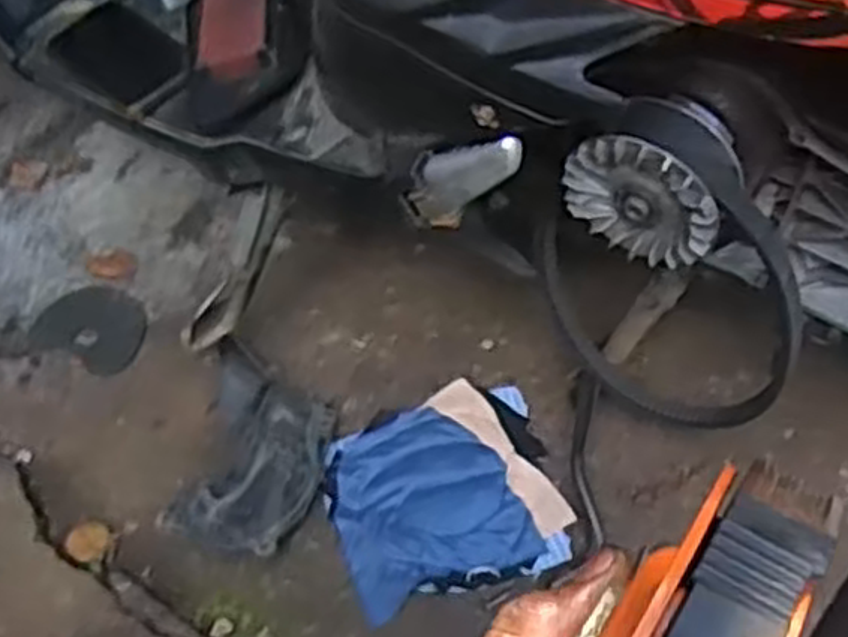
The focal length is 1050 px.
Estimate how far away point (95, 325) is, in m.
1.094
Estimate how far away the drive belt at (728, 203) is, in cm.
81.9
